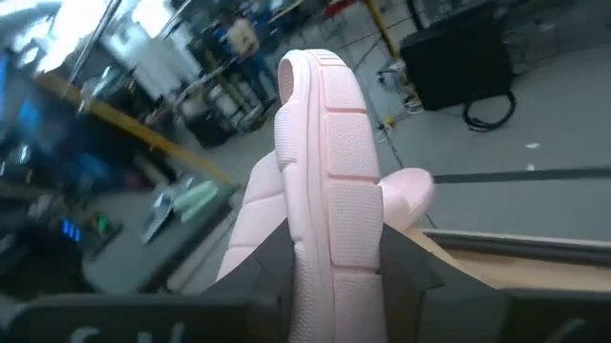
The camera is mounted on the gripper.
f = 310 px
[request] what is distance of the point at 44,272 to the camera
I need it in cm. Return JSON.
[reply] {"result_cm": 38.0}
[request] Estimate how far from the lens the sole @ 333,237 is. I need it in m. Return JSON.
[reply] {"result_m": 0.083}
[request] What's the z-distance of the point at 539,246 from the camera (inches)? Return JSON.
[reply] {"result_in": 17.2}
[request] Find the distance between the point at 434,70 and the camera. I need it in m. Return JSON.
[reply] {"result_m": 2.170}
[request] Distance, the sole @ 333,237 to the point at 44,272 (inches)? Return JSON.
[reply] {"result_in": 17.9}
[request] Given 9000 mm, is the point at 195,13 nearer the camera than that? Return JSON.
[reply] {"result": true}
